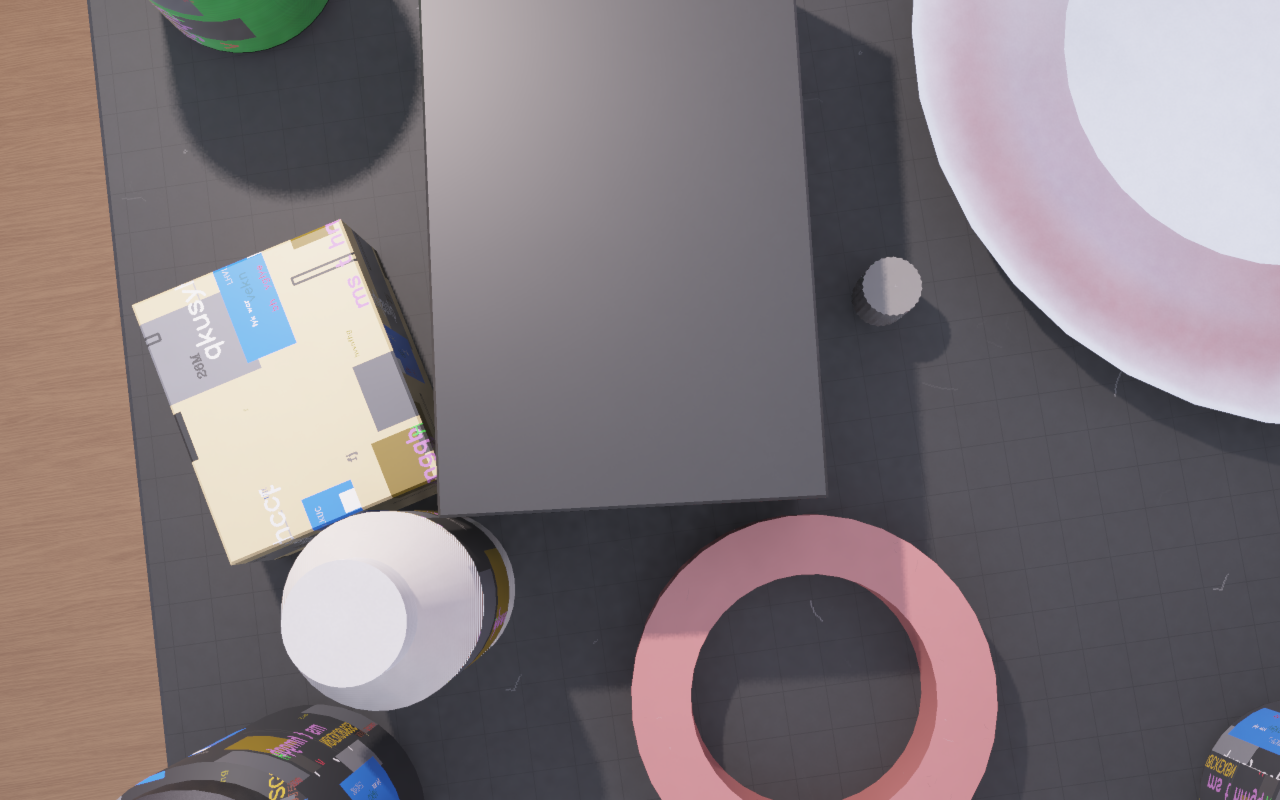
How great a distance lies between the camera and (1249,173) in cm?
41.0

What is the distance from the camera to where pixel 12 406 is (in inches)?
47.39

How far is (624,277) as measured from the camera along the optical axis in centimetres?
33.8

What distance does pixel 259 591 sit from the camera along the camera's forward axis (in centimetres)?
40.9

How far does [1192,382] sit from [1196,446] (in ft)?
0.099

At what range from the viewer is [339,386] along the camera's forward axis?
365 mm

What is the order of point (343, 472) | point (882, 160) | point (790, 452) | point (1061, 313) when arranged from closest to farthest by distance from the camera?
point (790, 452) → point (343, 472) → point (1061, 313) → point (882, 160)

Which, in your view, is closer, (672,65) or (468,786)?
(672,65)

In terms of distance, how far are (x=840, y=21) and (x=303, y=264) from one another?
0.654 ft

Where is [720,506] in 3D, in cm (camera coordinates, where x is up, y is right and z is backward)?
(-3.5, 2.7, -40.8)

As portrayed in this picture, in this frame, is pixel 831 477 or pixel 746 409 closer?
pixel 746 409

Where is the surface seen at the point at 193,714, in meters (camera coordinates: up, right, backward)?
(-0.104, -0.148, -0.406)

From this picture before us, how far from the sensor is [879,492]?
0.407 meters

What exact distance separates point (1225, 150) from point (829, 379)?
0.153 metres

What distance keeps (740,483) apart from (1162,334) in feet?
0.521

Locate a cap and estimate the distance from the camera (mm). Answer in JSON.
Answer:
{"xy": [886, 291], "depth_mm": 390}

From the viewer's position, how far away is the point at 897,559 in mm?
382

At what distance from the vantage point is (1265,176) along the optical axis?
0.410 meters
